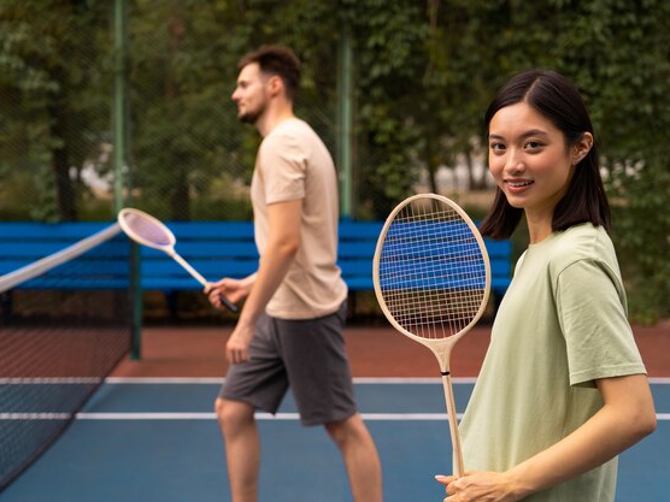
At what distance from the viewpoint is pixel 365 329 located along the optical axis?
27.5 feet

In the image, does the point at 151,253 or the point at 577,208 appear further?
the point at 151,253

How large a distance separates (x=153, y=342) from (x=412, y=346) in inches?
77.3

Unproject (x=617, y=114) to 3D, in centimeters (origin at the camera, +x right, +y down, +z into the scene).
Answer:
(232, -112, 843)

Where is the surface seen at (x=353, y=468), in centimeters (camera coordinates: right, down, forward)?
(6, 74, 347)

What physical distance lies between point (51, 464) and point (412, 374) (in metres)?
2.68

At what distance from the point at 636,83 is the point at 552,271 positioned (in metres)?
7.15

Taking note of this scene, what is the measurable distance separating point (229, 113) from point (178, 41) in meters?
0.72

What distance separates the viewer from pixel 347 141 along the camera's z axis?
848 centimetres

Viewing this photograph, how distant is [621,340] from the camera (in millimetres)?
1518

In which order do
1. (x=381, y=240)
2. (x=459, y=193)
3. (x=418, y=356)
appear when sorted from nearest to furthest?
1. (x=381, y=240)
2. (x=418, y=356)
3. (x=459, y=193)

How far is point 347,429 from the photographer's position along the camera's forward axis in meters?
3.52

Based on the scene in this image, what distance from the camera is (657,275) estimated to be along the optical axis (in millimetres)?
8572

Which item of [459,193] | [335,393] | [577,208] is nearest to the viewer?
[577,208]

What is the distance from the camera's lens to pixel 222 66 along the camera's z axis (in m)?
8.38

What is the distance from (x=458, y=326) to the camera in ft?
6.78

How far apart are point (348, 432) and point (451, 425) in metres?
1.74

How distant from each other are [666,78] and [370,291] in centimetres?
299

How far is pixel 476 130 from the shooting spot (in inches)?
333

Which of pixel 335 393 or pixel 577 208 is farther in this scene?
pixel 335 393

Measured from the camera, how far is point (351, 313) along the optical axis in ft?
27.9

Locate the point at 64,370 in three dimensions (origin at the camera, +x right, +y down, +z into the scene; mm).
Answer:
(-1486, 655, 5665)

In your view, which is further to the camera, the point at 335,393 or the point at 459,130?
the point at 459,130
